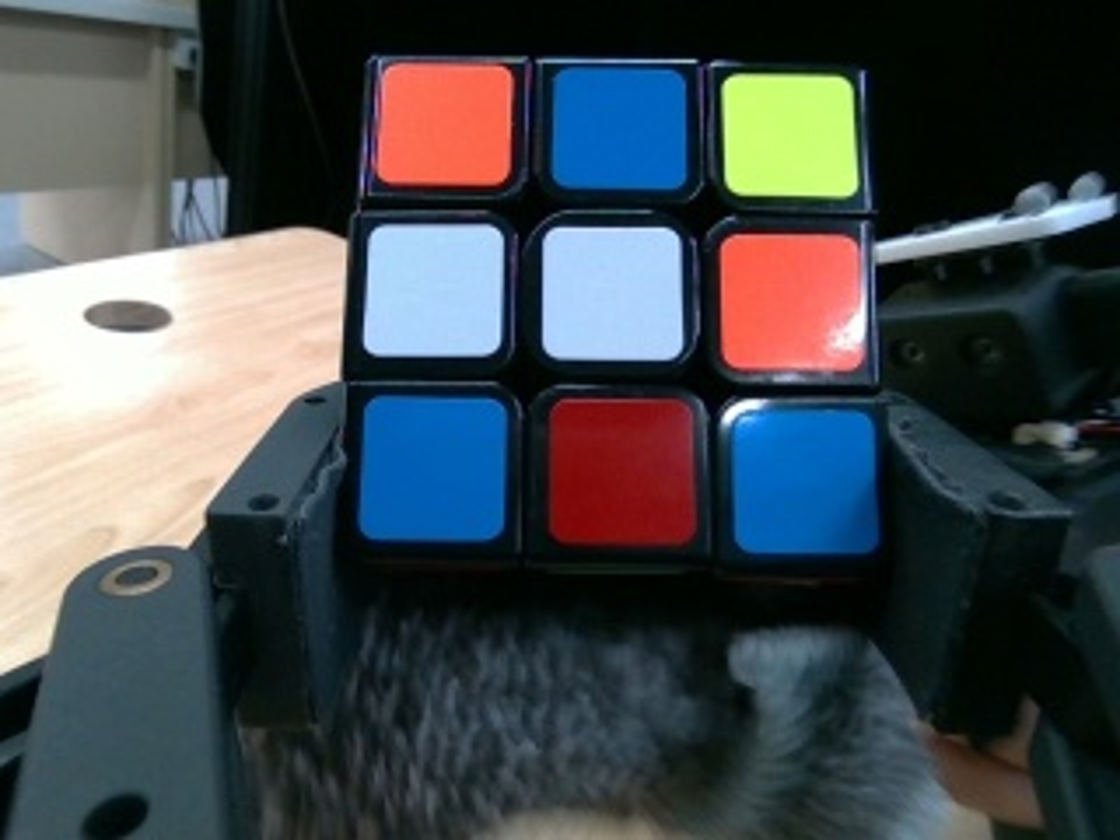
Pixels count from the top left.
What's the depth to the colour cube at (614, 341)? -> about 0.086 m
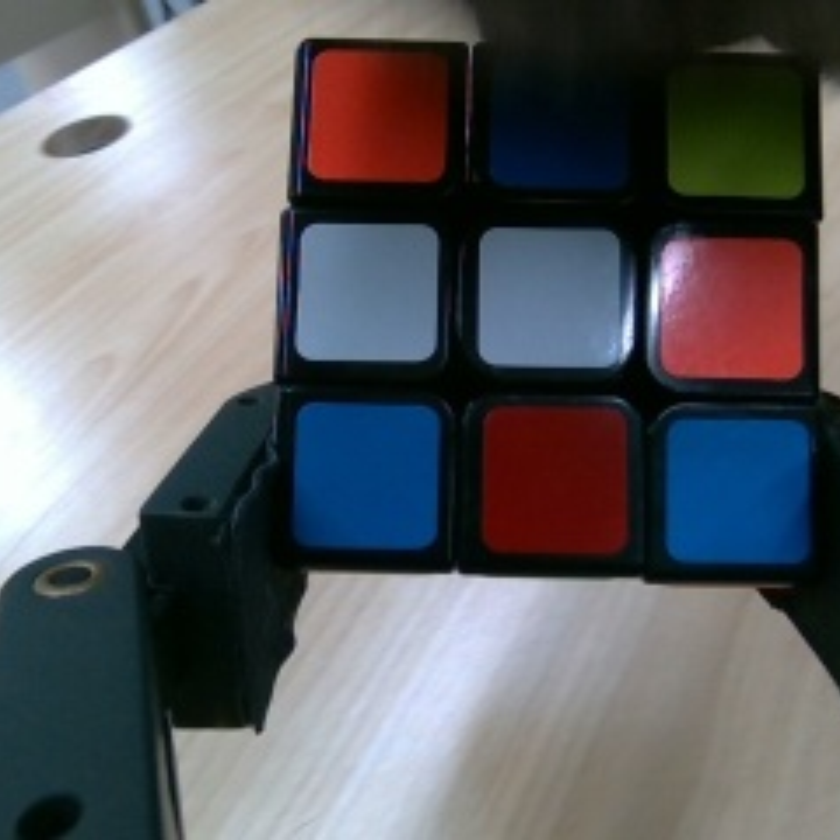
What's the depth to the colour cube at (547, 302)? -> about 0.085 m
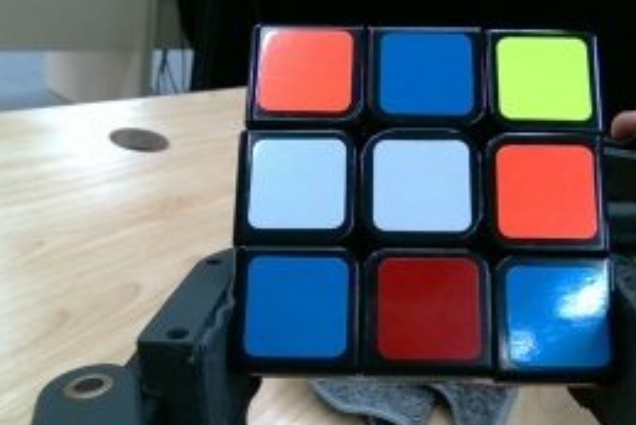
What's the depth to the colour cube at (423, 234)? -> about 0.088 m
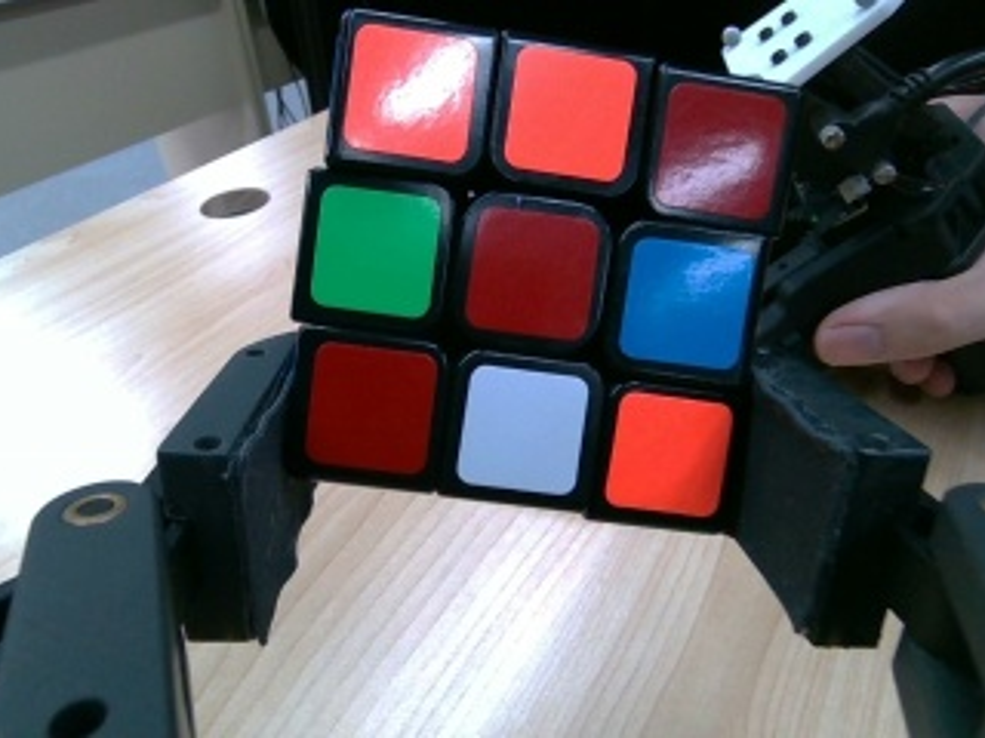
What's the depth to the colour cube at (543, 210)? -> about 0.087 m
